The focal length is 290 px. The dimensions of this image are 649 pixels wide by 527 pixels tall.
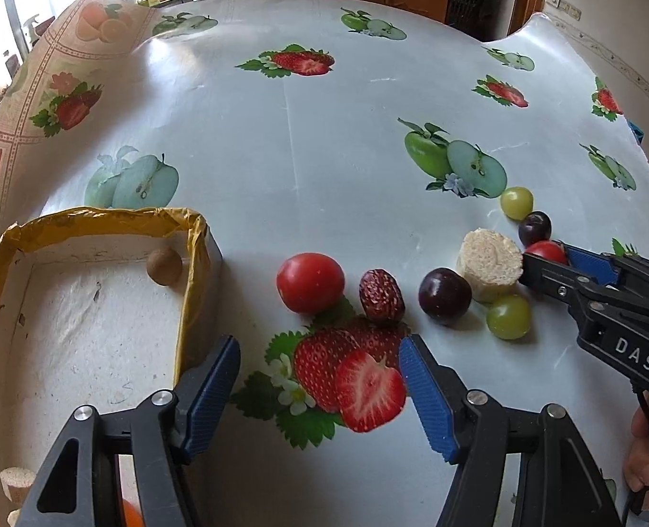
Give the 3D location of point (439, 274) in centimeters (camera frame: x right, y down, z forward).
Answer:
(5.7, 0.6, 13.9)

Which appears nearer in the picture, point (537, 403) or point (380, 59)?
point (537, 403)

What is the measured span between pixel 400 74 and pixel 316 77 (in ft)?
0.307

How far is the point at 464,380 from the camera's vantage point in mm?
127

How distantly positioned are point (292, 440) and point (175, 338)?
0.078 meters

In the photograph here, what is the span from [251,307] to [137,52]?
1.136ft

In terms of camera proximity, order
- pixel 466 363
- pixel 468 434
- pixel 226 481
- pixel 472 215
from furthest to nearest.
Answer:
pixel 472 215 > pixel 466 363 > pixel 226 481 > pixel 468 434

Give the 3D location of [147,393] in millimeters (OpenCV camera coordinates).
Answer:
(-90, 66, 118)

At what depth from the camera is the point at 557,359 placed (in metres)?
0.125

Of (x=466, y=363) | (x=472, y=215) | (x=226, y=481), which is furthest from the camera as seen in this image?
(x=472, y=215)

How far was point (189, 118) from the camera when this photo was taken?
198 mm

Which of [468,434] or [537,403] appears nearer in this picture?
[468,434]

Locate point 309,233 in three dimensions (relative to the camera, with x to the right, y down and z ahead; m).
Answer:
(-0.009, -0.017, 0.167)

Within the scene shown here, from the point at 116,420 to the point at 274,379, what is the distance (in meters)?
0.079

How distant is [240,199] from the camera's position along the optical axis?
174 mm

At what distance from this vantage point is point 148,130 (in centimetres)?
19.4

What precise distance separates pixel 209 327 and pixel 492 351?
14.7 cm

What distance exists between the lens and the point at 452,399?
0.242 feet

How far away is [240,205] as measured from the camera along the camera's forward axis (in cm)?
17.3

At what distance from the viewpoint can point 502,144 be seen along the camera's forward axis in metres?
0.218

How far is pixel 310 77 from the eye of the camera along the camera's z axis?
0.737 ft

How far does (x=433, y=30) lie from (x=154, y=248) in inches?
19.06

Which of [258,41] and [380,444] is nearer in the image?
[380,444]
